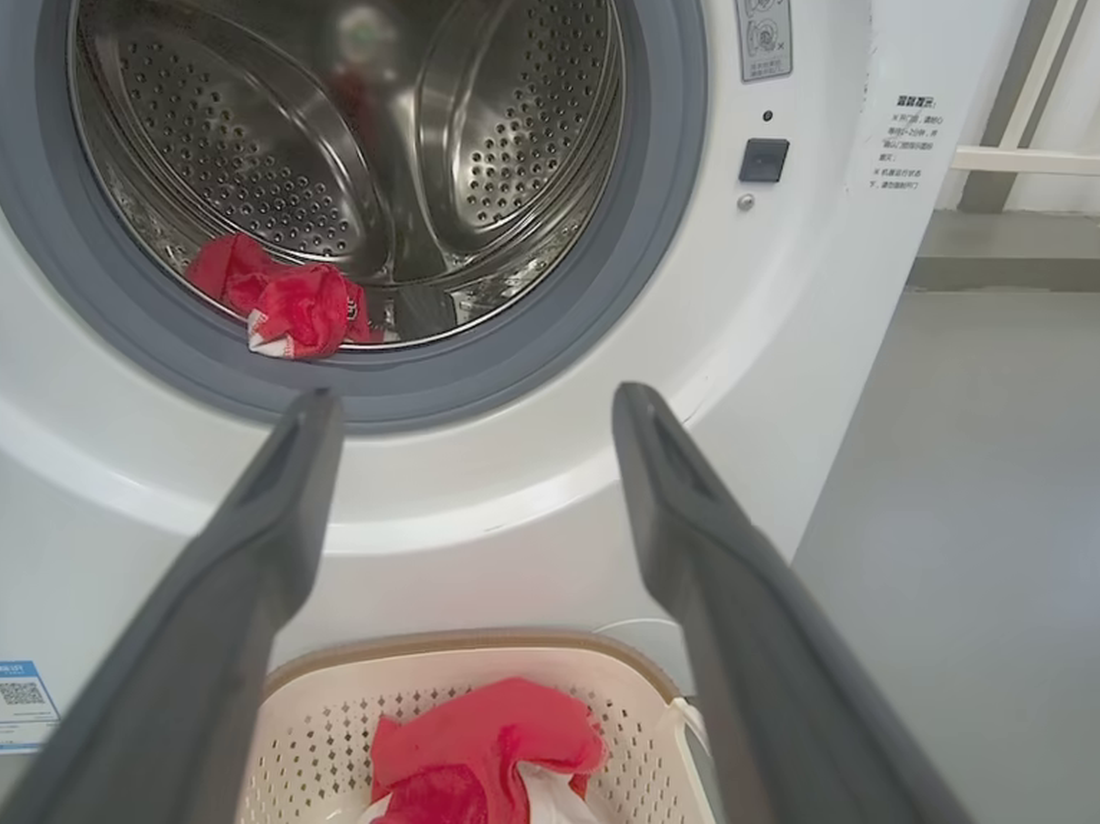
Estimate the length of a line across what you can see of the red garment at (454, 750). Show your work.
Actual size ≈ 15.8 cm
Edge pixels: (371, 750), (603, 750)
Size in pixels = 603 − 371 = 232 px
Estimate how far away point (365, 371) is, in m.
0.447
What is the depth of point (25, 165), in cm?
32.0
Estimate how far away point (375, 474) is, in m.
0.442
